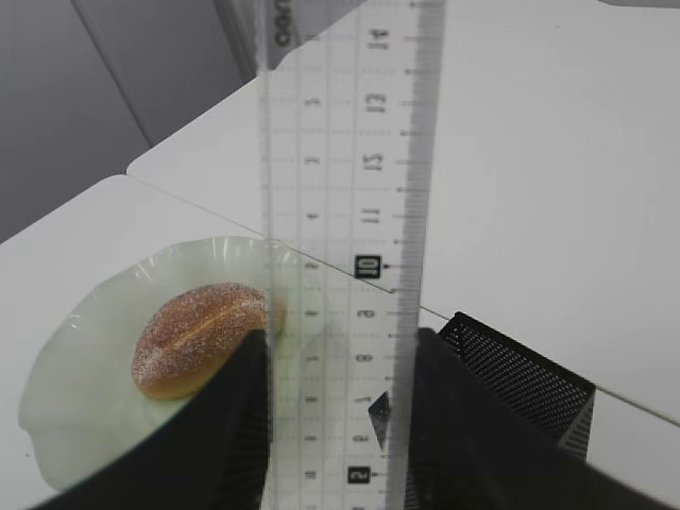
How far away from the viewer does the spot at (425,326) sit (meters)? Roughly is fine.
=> 0.40 m.
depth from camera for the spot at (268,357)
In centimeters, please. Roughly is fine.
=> About 10 cm from the camera.
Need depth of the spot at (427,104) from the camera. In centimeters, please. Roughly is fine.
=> Somewhere near 9 cm.
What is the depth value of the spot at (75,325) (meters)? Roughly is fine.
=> I'd say 0.41 m.
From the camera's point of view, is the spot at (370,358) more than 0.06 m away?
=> yes
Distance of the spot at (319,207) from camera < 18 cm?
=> yes
